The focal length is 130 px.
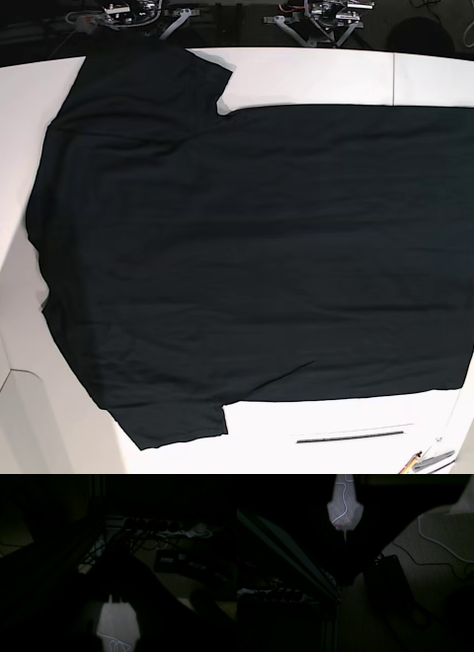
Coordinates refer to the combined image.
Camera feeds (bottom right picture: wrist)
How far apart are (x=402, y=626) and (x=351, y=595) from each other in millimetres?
219

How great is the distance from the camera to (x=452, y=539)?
62.0 cm

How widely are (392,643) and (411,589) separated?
0.709 ft

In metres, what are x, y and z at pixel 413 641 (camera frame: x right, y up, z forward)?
(0.204, -0.280, 0.490)

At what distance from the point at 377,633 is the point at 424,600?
22.6 centimetres

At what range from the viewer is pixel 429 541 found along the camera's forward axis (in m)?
0.63

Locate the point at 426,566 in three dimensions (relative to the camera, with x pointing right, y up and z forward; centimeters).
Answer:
(30.4, -1.6, 58.6)

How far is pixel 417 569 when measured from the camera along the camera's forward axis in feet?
1.91

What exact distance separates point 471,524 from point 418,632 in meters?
0.55

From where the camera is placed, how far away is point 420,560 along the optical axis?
59.6cm

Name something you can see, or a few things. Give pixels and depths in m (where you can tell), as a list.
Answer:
- white cable [439,543]
- metal frame rail [286,555]
- pale textured floor [446,555]: 0.599 m
- black cable [424,564]

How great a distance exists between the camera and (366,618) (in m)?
0.53

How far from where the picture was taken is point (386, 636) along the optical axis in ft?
1.65

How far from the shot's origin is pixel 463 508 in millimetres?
689

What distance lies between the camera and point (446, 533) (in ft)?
2.08
